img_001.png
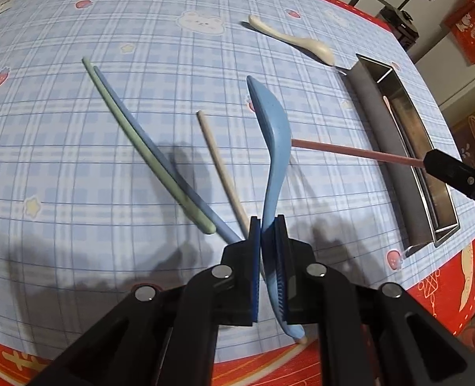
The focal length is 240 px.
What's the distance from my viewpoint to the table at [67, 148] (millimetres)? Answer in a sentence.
I'd say 170 mm.
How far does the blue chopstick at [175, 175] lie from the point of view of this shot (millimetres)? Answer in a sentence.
That's 192 mm.
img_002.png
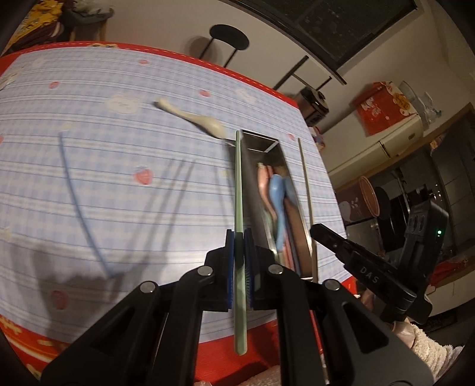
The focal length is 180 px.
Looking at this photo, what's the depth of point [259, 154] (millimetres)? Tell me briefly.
About 376 mm from the camera.
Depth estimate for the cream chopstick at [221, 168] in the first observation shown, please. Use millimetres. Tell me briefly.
Roughly 205 mm.
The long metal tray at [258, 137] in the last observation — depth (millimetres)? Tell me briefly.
335 mm.
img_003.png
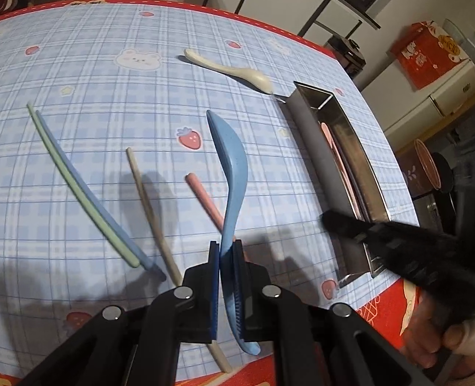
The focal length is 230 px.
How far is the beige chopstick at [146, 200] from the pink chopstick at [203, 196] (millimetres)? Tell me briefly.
Just about 53 mm.
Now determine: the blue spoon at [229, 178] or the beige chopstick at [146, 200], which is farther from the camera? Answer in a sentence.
The more distant is the beige chopstick.
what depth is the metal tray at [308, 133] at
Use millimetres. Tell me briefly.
Roughly 298 mm from the viewpoint.
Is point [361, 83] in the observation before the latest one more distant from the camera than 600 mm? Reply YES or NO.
YES
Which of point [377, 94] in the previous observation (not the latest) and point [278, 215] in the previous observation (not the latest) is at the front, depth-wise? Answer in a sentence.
That would be point [278, 215] in the previous observation (not the latest).
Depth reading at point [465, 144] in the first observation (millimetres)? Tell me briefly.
About 658 mm from the camera.
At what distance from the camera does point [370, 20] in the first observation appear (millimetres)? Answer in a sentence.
That's 462 mm.
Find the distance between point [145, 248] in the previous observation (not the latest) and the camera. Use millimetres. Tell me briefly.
Maybe 193 mm.
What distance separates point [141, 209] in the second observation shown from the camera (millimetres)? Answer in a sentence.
Its depth is about 210 mm.
